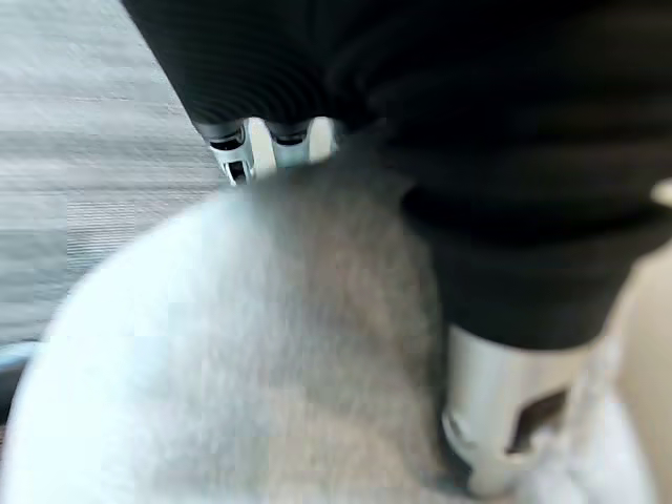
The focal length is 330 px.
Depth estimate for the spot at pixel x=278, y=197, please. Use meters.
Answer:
0.078 m
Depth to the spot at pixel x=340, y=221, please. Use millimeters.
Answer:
77 mm
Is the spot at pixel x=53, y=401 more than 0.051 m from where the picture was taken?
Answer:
Yes
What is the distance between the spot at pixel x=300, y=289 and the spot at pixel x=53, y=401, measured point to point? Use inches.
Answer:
2.3 in
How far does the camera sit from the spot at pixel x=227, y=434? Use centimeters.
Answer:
7.9 cm
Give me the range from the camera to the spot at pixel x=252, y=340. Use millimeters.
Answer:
81 mm
